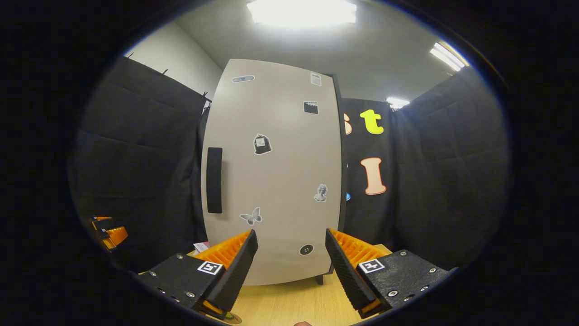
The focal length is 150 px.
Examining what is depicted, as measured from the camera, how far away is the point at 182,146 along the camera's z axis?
84.9 centimetres

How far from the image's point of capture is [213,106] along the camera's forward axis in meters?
0.272

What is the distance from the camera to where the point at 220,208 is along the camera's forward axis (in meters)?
0.253

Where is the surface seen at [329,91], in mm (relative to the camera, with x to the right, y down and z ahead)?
(128, -272, 390)

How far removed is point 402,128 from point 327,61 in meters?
1.632

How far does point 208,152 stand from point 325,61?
89.61 inches

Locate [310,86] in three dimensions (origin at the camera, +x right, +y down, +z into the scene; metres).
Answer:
(0.063, -0.273, 0.368)

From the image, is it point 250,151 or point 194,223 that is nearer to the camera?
point 250,151

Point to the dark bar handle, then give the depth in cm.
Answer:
(214, 179), 25.4 cm

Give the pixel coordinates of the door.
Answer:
[280, 181]

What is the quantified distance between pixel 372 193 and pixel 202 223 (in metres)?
1.140

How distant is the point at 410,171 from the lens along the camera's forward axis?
724 mm

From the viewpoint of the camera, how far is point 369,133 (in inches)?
37.73

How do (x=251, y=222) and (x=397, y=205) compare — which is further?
(x=397, y=205)

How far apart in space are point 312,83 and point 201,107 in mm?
1053

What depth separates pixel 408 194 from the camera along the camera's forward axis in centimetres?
69.2

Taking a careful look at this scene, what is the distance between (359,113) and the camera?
1.022 metres

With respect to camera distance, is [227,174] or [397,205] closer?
[227,174]

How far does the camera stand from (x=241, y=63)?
294 millimetres
